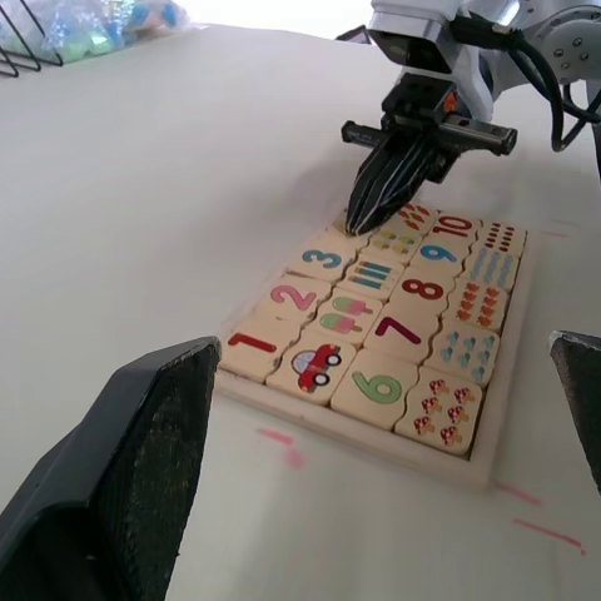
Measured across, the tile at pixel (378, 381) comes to 2.6 cm.
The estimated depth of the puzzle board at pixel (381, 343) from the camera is 22.4 cm.
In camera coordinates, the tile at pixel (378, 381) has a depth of 20.6 cm.
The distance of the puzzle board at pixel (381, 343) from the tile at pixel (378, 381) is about 2.3 cm.
